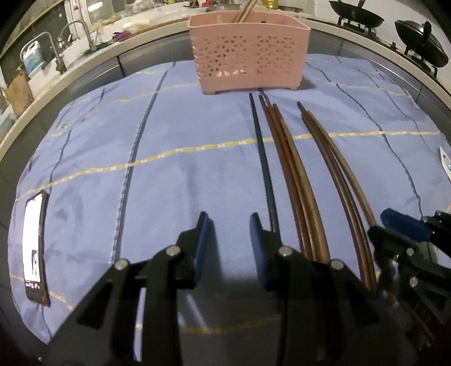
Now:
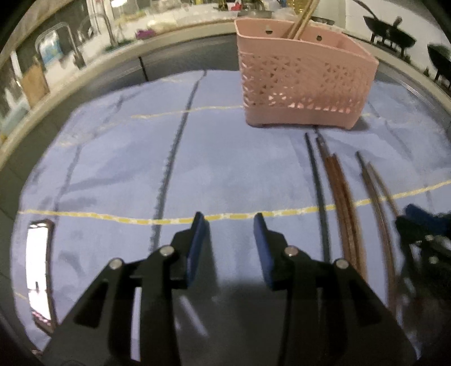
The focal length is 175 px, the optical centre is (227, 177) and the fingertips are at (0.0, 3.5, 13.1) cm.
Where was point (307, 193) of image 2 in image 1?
[247, 132]
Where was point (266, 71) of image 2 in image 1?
[214, 50]
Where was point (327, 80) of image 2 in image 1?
[268, 50]
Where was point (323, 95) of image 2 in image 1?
[266, 62]
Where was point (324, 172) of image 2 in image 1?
[264, 117]
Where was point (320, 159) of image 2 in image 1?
[261, 109]
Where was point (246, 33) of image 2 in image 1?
[197, 24]
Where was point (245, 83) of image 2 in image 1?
[196, 61]
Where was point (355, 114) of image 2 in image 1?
[297, 75]
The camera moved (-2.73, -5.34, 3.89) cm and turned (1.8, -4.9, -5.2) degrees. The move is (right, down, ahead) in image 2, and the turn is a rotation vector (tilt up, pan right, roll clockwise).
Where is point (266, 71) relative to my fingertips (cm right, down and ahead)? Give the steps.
In image 1: (214, 50)
Lens distortion: too large to triangulate
Depth ≈ 14.0 cm
Right of the camera ≈ 3.6 cm
Down from the camera ≈ -10.0 cm
Offset = (right, down, depth) - fingertips = (3.6, -10.0, 14.0) - (0.0, 3.5, 13.1) = (3.6, -13.5, 0.9) cm
If I closed now, would that point be between the fingertips? no
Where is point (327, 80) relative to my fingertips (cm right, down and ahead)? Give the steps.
In image 1: (268, 50)
Lens distortion: too large to triangulate
Depth ≈ 13.8 cm
Right of the camera ≈ 10.3 cm
Down from the camera ≈ -10.0 cm
Offset = (right, down, depth) - fingertips = (10.3, -10.0, 13.8) - (0.0, 3.5, 13.1) = (10.3, -13.5, 0.7) cm
If I closed now, would that point be between the fingertips? no
